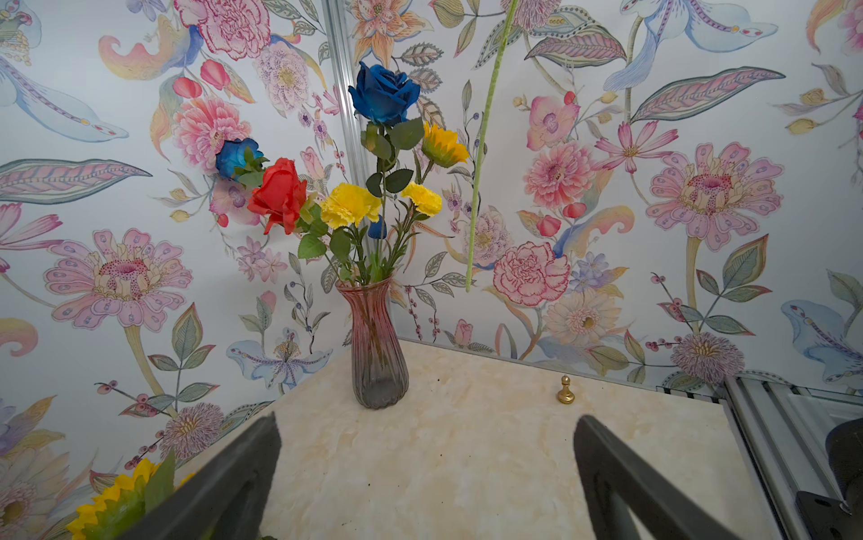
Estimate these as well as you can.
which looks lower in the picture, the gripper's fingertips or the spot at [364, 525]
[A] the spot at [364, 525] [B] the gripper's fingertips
A

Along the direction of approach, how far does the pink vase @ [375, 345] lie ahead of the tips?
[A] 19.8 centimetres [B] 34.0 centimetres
B

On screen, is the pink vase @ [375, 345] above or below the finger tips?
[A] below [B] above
B

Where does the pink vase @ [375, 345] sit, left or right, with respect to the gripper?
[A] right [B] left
B

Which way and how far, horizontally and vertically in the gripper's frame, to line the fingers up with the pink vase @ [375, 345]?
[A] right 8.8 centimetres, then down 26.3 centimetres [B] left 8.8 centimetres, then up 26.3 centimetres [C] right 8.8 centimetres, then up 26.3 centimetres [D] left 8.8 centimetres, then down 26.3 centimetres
D

